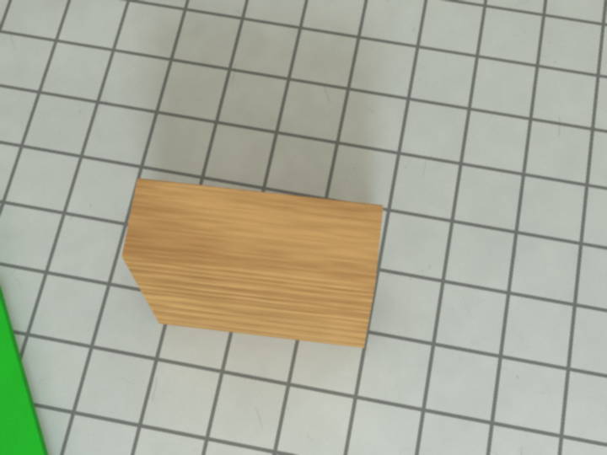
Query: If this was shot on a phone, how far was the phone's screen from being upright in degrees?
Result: 69
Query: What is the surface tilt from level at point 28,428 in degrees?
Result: 0
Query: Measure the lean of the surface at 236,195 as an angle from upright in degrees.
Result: 90
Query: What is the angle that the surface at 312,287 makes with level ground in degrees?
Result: 90
